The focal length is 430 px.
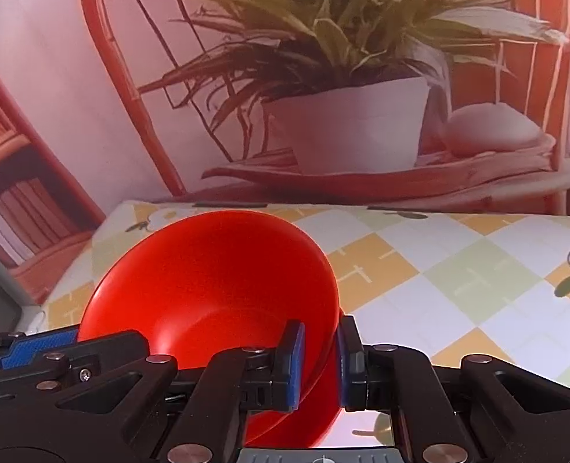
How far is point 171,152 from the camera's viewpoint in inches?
16.93

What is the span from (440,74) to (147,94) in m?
0.256

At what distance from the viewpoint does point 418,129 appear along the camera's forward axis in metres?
0.357

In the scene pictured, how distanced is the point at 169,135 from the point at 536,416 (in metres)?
0.405

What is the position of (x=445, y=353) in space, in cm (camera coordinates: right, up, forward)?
(8.9, -6.9, 22.7)

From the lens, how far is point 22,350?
0.155m

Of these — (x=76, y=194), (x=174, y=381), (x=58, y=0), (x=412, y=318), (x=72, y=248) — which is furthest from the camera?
(x=72, y=248)

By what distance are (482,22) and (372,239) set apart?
187 mm

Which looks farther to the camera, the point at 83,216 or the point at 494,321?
the point at 83,216

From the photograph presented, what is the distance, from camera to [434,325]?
0.795ft

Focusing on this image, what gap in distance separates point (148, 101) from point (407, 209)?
0.262 metres

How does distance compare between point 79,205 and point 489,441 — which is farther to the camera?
point 79,205

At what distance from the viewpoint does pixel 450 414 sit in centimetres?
6.7

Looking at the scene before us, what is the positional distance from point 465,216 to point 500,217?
27mm

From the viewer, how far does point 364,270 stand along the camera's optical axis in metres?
0.291

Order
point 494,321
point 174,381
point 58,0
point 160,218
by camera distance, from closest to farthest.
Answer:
point 174,381 < point 494,321 < point 58,0 < point 160,218

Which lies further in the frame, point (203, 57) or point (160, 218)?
point (160, 218)

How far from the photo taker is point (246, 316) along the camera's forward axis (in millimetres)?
194

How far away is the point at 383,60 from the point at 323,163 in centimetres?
11.9

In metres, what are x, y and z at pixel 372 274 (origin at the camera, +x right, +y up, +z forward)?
(0.058, -0.029, 0.288)

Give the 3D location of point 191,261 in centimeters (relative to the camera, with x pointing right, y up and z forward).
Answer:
(-4.3, -1.4, 19.5)

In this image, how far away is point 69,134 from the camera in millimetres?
419

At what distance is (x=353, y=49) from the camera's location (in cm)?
31.7
